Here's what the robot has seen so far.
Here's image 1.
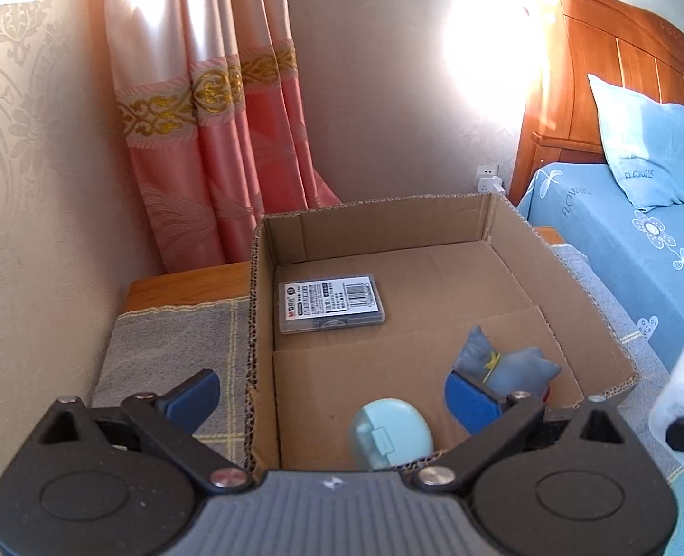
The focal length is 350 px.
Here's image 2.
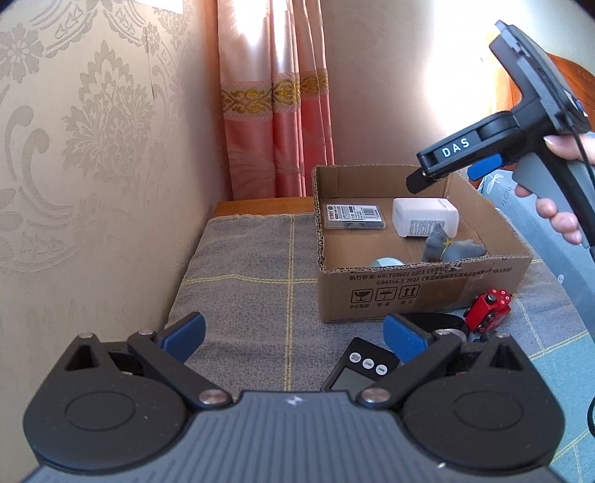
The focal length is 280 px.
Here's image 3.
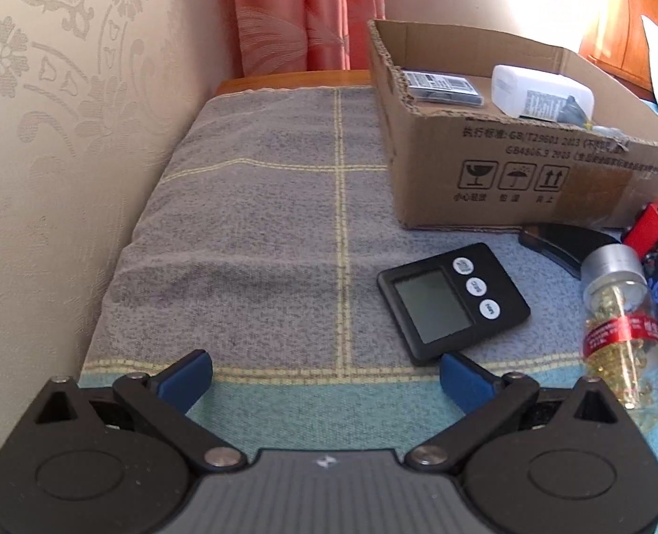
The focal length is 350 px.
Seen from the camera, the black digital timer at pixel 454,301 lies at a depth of 16.3 cm.
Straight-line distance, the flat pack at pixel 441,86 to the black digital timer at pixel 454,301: 22.0 cm.
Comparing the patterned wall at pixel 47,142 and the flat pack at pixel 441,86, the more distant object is the flat pack.
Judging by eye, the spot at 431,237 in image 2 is 29.4 cm from the camera.
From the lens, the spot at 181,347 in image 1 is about 29.2 cm away.
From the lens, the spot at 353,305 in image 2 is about 26.2 cm away.
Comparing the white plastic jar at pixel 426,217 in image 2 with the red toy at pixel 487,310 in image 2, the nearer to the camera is the red toy.
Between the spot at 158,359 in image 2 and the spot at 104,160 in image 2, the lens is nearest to the spot at 158,359 in image 2.
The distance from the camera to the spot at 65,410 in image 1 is 7.0 cm.
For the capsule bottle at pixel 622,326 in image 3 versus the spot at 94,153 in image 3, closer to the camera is the capsule bottle at pixel 622,326 in image 3.
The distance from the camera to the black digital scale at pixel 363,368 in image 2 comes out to 23.1 cm.
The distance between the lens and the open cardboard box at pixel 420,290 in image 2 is 25.0 cm.
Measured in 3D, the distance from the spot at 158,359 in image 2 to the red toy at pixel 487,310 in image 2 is 27.7 cm.
